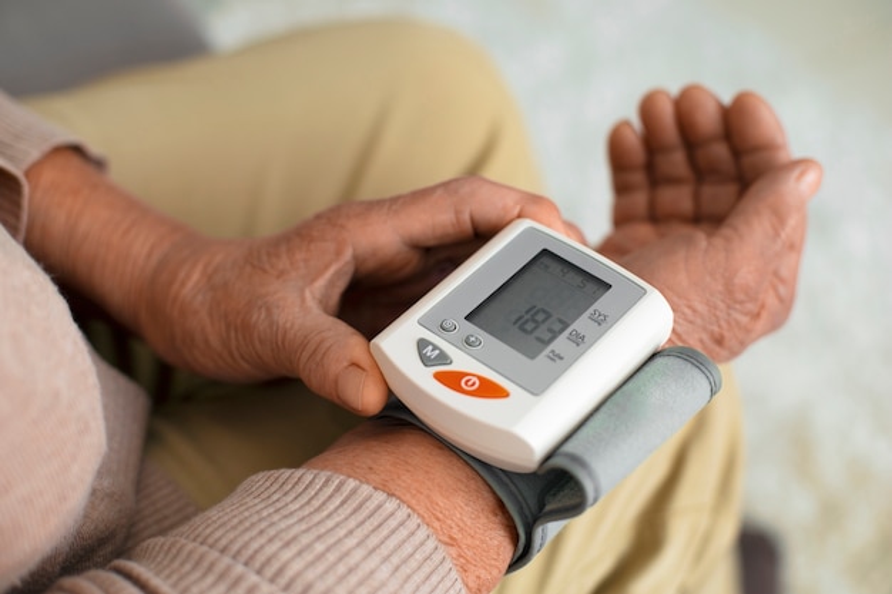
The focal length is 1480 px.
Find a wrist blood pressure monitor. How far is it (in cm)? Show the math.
Position in the image: (543, 375)
Edges: (398, 318), (677, 429)
Span in the image = √((677 - 398)² + (429 - 318)²) = 300 px
Real span ≈ 8.6 cm
Depth = focal length · real span / span in the image = 1480 · 8.6 / 300 = 42.4 cm
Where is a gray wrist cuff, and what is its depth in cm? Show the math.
Position in the image: (597, 445)
Edges: (506, 504), (717, 368)
Span in the image = √((717 - 506)² + (504 - 368)²) = 251 px
Real span ≈ 6.9 cm
Depth = focal length · real span / span in the image = 1480 · 6.9 / 251 = 40.7 cm
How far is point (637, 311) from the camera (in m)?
0.429
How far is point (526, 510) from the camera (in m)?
0.423
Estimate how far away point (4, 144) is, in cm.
49.3
